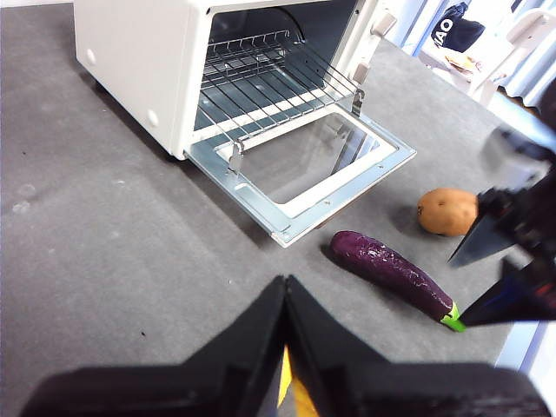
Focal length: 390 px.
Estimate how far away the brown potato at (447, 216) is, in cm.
51.7
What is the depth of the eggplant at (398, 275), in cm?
41.4
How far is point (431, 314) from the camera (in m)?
0.432
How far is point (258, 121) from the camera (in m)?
0.509
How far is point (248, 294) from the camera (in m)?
0.387
